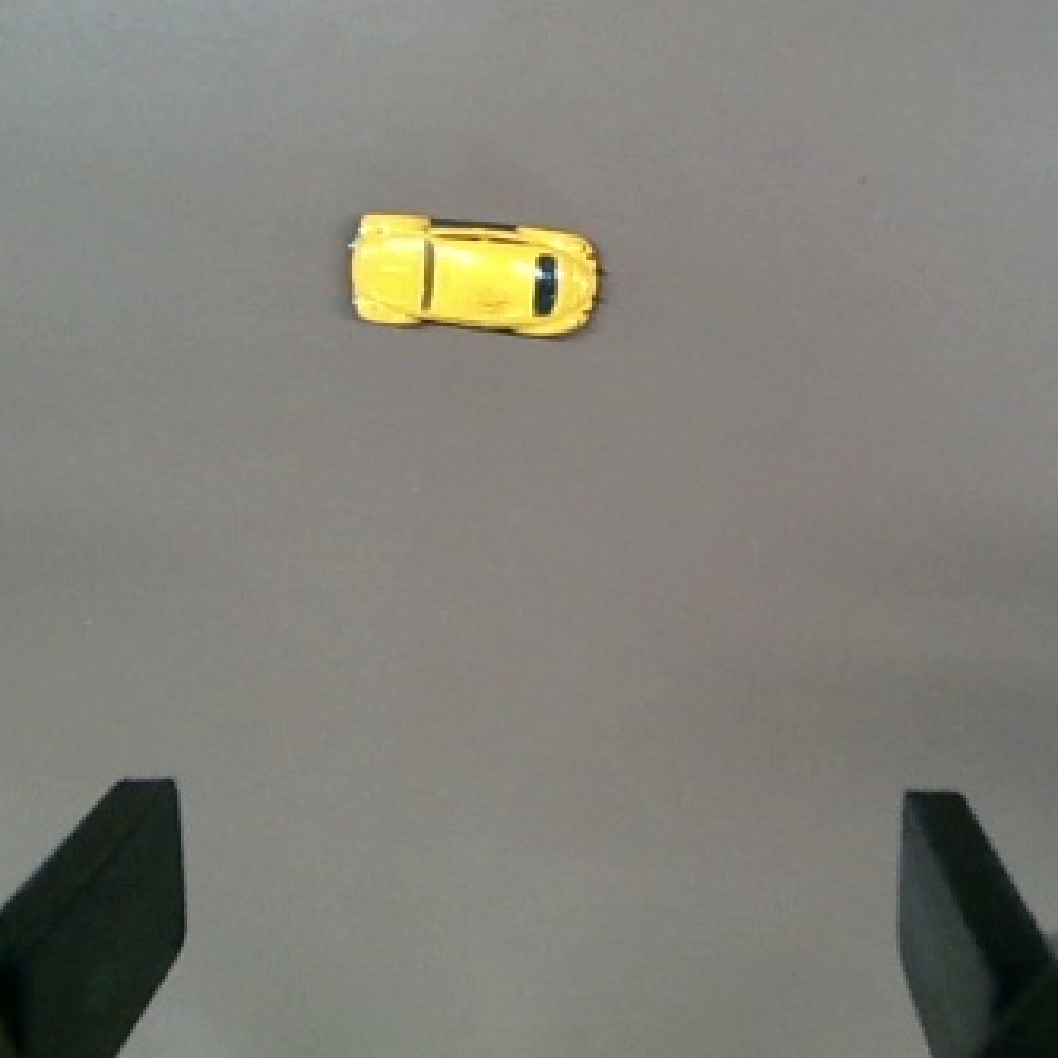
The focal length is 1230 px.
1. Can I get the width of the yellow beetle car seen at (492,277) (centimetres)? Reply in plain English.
Probably around 4.3 centimeters.
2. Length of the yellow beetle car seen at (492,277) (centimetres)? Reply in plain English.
It's about 10.4 centimeters long.
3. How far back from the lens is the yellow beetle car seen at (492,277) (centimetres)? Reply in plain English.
It's about 51.6 centimeters away.
